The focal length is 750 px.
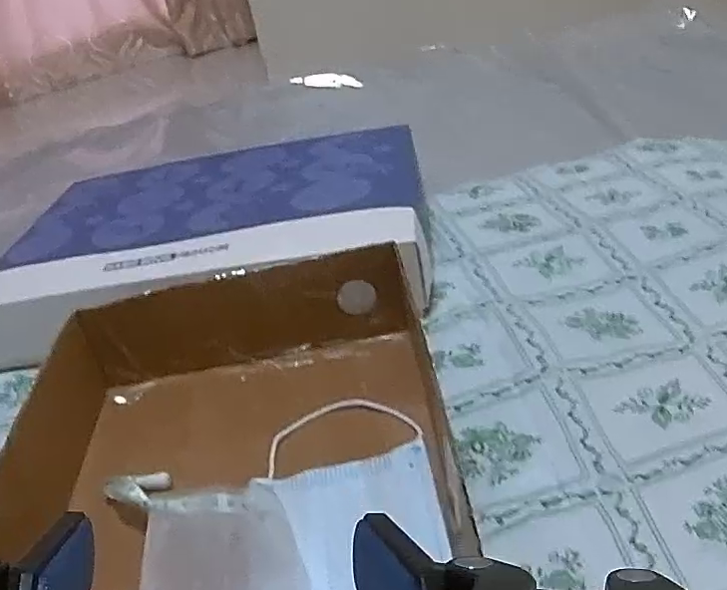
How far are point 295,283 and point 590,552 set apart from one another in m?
0.248

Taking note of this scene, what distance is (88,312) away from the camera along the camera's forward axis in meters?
0.459

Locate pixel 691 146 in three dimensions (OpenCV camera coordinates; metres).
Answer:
(0.338, -0.153, 0.700)

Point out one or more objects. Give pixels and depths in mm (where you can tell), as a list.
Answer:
- blue face mask (320,533): 334 mm
- blue-and-white box lid (226,218): 562 mm
- rolled tape measure (139,484)
- open brown cardboard box (27,440): 357 mm

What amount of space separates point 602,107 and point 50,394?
2.326ft

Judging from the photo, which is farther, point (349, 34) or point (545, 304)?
point (349, 34)

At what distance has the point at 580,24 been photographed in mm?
1305

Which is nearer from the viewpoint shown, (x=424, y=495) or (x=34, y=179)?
(x=424, y=495)

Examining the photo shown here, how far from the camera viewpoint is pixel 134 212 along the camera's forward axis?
2.017ft

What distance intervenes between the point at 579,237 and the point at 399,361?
0.193 meters

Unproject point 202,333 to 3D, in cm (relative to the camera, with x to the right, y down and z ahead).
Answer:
(-10.3, 2.5, 47.4)

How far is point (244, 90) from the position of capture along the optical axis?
127.8 cm

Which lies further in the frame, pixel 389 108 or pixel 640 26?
pixel 640 26

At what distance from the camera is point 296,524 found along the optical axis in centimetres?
34.0

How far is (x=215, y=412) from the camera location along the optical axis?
1.452 feet

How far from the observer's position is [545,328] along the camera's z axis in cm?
45.9

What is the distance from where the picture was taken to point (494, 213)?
2.053ft

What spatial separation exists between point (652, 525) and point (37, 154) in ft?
3.716
